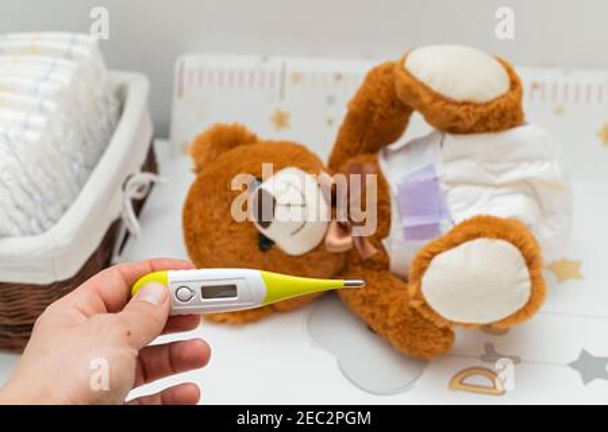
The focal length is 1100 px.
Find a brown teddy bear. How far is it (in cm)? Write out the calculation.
Location: (414, 211)
Opposite edges: (184, 219), (568, 189)
Size in the image = √((568 − 184)² + (219 − 189)²) = 385 px
True size ≈ 27.8 cm
Depth = focal length × true size / size in the image = 1100 × 27.8 / 385 = 79.4 cm
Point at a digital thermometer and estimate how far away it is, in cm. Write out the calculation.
Location: (234, 288)
Opposite edges: (131, 290), (364, 285)
Size in the image = √((364 − 131)² + (290 − 285)²) = 233 px
True size ≈ 13.4 cm
Depth = focal length × true size / size in the image = 1100 × 13.4 / 233 = 63.3 cm
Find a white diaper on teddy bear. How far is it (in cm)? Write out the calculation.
Location: (474, 188)
Opposite edges: (391, 195), (568, 180)
Size in the image = √((568 − 391)² + (195 − 180)²) = 178 px
True size ≈ 12.9 cm
Depth = focal length × true size / size in the image = 1100 × 12.9 / 178 = 79.7 cm
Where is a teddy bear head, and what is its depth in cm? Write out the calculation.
Location: (257, 207)
Opposite edges: (193, 142), (327, 277)
Size in the image = √((327 − 193)² + (277 − 142)²) = 190 px
True size ≈ 13.8 cm
Depth = focal length × true size / size in the image = 1100 × 13.8 / 190 = 79.9 cm
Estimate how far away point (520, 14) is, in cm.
92.3
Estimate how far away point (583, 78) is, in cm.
93.2
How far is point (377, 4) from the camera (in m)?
0.935
